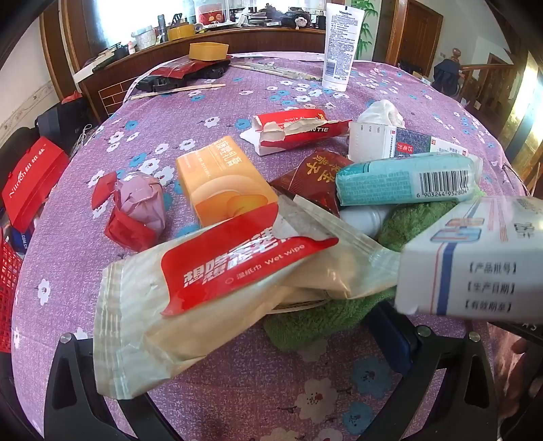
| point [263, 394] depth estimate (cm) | 8.2 |
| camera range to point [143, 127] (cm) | 22.3 |
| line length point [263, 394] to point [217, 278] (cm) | 7.2 |
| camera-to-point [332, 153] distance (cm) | 13.6 |
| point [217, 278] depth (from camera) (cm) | 6.9 |
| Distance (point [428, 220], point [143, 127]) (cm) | 31.6 |
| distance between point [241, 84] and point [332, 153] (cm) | 25.7 |
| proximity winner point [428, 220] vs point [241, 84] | point [428, 220] |
